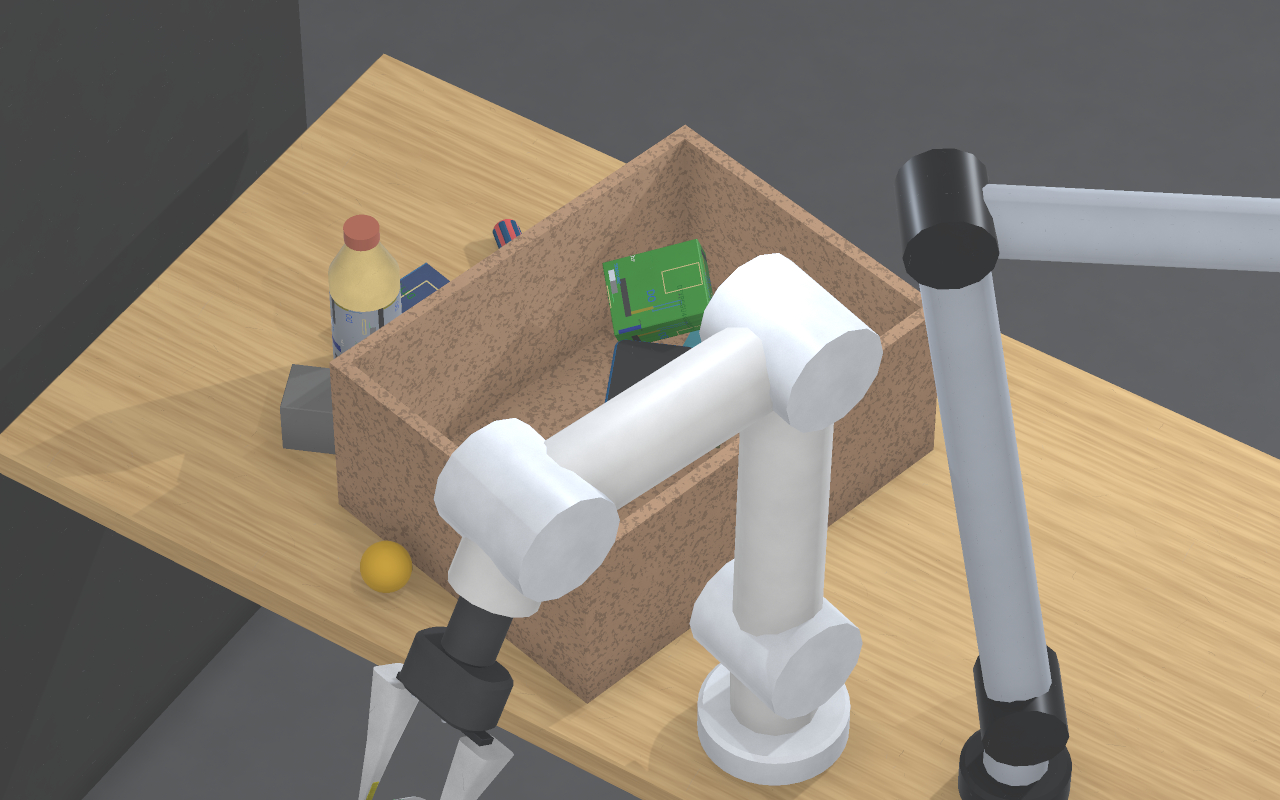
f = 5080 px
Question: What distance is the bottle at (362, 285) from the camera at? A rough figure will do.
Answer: It's about 421 cm away.

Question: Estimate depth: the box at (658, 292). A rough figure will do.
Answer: Maybe 422 cm.

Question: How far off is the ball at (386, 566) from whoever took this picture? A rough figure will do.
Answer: The camera is 412 cm from the ball at (386, 566).

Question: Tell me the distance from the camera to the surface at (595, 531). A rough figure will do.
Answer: It's 365 cm away.

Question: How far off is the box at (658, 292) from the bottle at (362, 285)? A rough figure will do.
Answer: Close to 25 cm.

